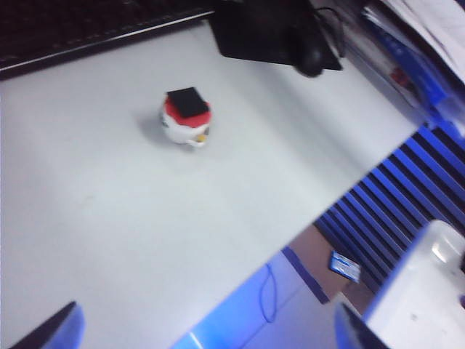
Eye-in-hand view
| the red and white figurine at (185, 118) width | 0.052 m |
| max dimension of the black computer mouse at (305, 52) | 0.103 m |
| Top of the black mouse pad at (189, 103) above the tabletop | 0.054 m |
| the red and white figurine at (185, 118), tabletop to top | 0.054 m |
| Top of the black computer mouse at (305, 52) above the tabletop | 0.036 m |
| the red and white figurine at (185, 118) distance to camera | 0.338 m |
